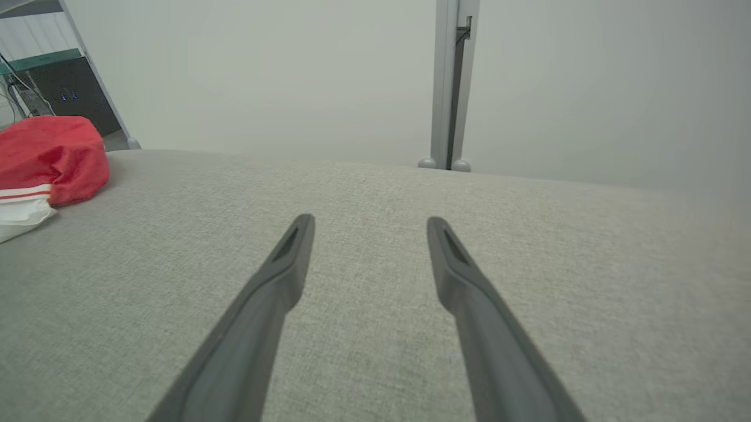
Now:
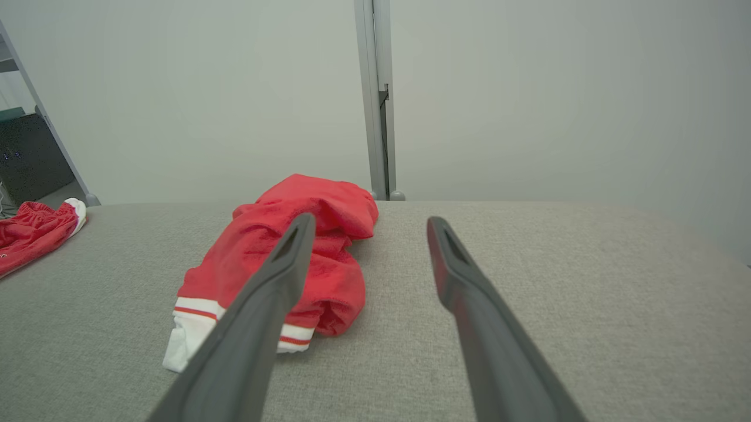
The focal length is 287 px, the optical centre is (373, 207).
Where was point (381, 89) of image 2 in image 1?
[460, 25]
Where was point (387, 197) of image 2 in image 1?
[448, 165]
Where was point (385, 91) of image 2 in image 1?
[465, 27]
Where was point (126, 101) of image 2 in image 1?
[162, 35]
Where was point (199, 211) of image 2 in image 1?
[226, 164]
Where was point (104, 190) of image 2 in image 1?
[144, 133]
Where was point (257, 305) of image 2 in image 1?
on the gripper
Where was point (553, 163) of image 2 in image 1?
[684, 140]
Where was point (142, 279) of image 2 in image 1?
[136, 251]
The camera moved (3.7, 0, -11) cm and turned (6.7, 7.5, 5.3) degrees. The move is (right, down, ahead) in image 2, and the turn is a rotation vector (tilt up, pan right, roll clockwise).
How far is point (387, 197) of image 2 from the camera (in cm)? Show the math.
In image 1: (448, 165)
Lens distortion: small
Corrected for the turn = (448, 165) rotated by (-6.7, -7.5, -5.3) degrees = (406, 195)
Shift in x = 406 - 387 = 19 px
Pixels from centre = 406 - 373 = 33 px
Depth = (focal length * move right - pixels from centre * move ahead) / shift = (287 * 3.7 - 33 * (-11)) / 19 = (1061.9 - (-363)) / 19 = 1424.9 / 19 = 75.0 cm
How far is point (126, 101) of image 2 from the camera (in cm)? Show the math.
In image 1: (162, 35)
Lens distortion: too large to triangulate
Depth ≈ 73.9 cm
